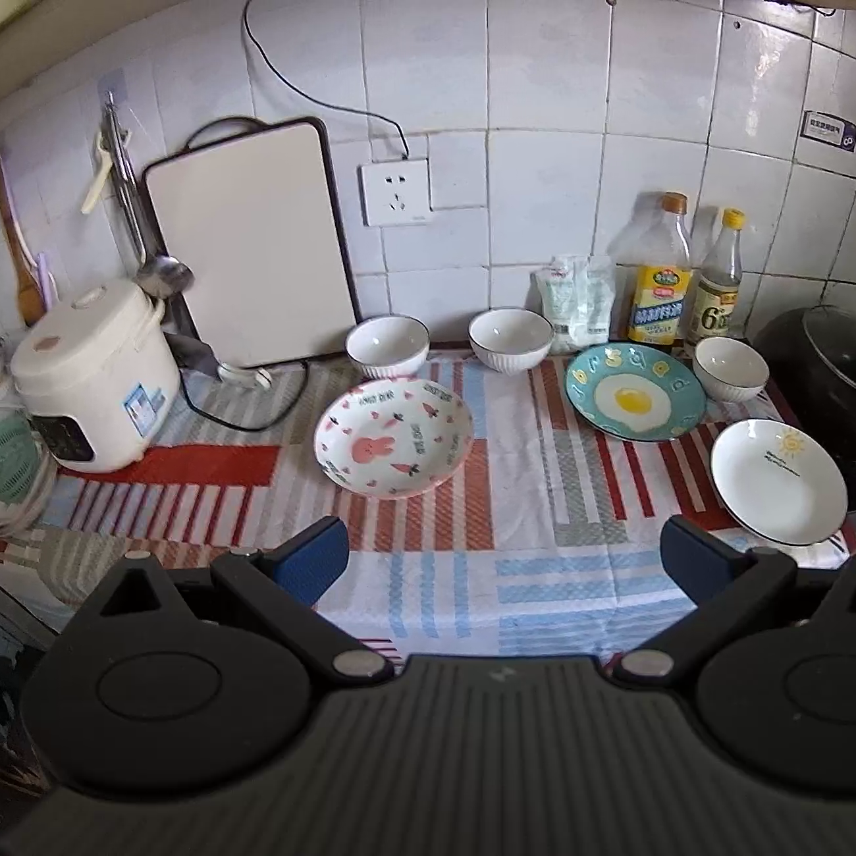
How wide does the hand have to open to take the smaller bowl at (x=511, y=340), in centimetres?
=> 11.7 cm or so.
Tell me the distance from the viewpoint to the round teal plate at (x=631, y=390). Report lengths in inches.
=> The round teal plate at (x=631, y=390) sits about 26.9 in away.
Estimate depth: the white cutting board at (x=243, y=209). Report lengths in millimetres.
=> About 525 mm.
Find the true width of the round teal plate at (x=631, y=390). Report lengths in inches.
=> Best guess: 7.8 in.
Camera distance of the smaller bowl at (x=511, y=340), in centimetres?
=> The smaller bowl at (x=511, y=340) sits about 71.8 cm away.
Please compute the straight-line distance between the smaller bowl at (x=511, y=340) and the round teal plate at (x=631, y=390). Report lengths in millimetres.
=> Estimated: 190 mm.
